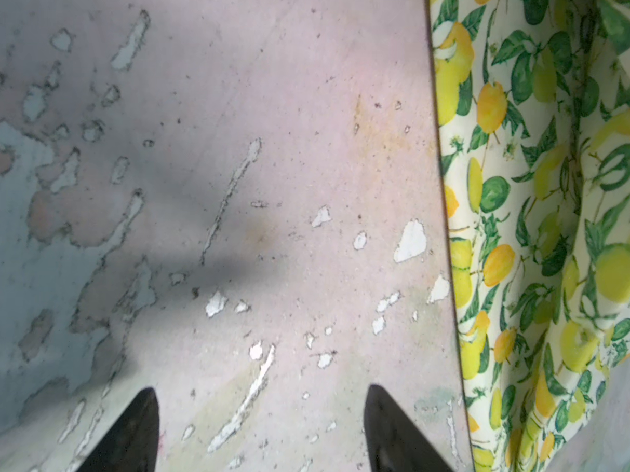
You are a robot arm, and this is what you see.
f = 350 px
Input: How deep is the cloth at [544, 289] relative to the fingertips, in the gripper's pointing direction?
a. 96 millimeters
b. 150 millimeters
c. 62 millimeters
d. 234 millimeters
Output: a. 96 millimeters
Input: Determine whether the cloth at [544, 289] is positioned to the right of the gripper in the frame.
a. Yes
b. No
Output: a. Yes
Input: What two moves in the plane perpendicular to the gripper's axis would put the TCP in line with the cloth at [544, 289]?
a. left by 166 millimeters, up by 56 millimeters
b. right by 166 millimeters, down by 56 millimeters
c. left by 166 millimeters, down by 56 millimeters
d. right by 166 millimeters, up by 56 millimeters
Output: b. right by 166 millimeters, down by 56 millimeters
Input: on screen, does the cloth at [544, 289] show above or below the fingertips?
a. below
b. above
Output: b. above
